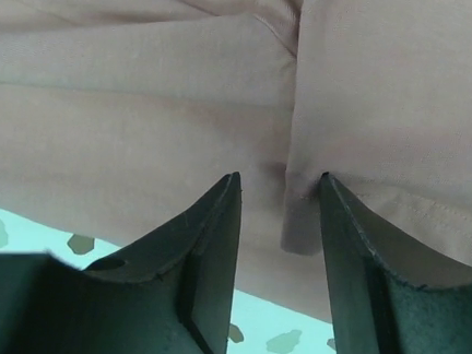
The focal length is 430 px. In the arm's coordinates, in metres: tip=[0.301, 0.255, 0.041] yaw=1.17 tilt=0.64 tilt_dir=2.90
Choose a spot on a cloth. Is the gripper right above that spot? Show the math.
Cloth: at (146, 31)
Where the gripper would land: (285, 168)
Offset right in the picture ≈ -0.047 m
Offset up in the picture ≈ 0.052 m
Picture right, in the arm's axes = (cos(yaw), sin(yaw)) = (cos(1.17), sin(1.17)) = (0.390, 0.921)
Picture up, in the arm's axes = (-sin(yaw), cos(yaw)) = (-0.921, 0.390)
Move = offset right × picture right + offset up × picture up = -0.047 × (0.390, 0.921) + 0.052 × (-0.921, 0.390) = (-0.066, -0.023) m
New position = tip + move = (0.301, 0.255) + (-0.066, -0.023) = (0.235, 0.232) m
Length of the move = √((-0.066)² + (-0.023)²) = 0.070 m
Lined up (within 0.02 m)? 0.070 ≥ 0.02, so no
